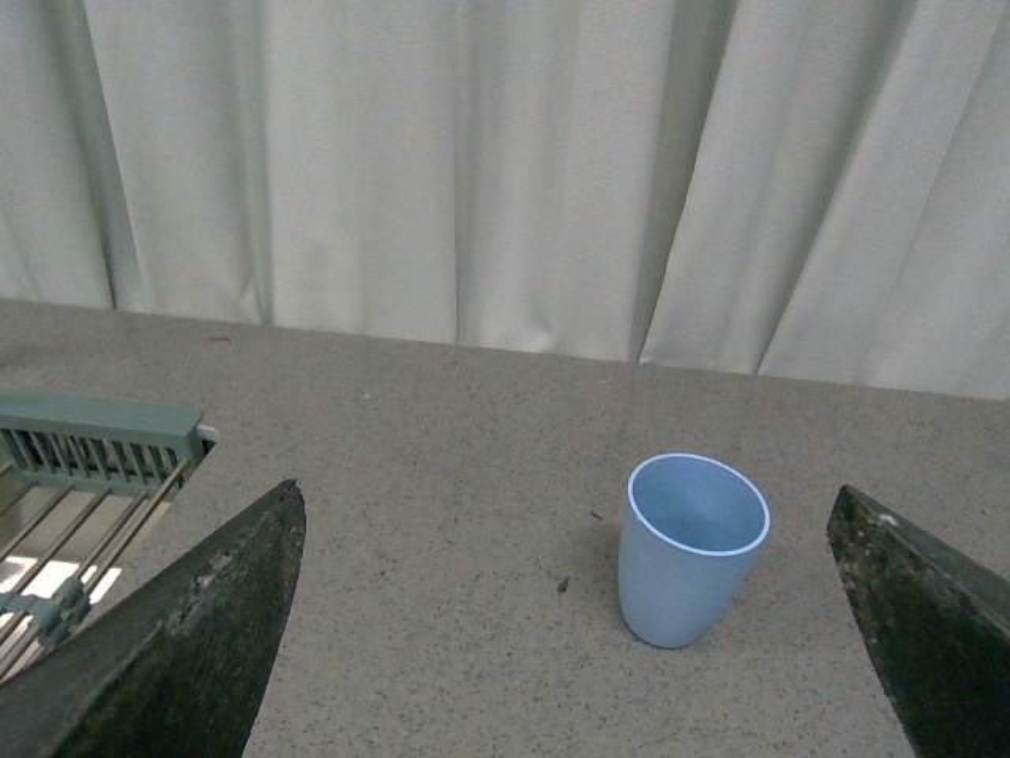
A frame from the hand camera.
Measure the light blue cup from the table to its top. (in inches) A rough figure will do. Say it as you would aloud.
Four inches
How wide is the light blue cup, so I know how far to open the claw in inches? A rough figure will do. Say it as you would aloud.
Three inches
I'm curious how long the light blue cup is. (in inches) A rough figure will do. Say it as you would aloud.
Five inches
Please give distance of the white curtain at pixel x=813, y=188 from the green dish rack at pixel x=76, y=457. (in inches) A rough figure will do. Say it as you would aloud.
Twenty-seven inches
